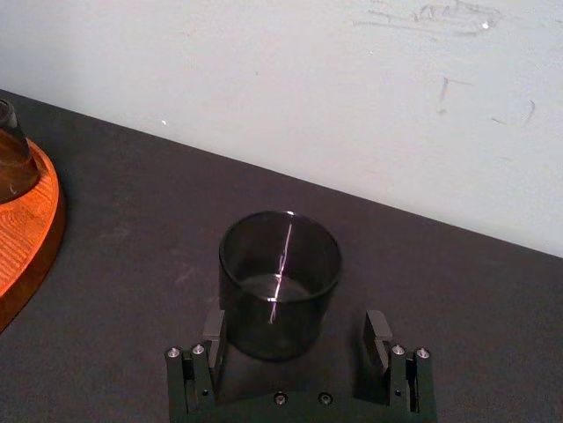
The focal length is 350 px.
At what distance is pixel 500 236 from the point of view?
0.329 m

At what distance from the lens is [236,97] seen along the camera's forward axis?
33.1 cm

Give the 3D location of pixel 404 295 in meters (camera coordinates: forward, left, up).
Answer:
(0.256, -0.090, -0.058)

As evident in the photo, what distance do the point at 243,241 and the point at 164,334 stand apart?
0.073 meters

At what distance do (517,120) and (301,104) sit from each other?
0.573 ft

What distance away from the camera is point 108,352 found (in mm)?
195

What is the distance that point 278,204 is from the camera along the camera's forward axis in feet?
1.053

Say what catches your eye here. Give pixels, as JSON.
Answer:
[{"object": "glass", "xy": [280, 282]}]

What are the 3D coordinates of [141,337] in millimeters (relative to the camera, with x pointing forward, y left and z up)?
(205, 85, -71)

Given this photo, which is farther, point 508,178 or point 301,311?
point 508,178

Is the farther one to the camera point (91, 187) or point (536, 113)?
point (91, 187)

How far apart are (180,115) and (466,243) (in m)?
0.307

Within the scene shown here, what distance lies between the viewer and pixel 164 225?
281mm

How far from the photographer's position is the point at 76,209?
0.283 meters

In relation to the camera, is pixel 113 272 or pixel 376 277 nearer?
pixel 113 272

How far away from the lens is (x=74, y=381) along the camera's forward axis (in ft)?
0.594

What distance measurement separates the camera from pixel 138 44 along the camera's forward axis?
33.2 centimetres
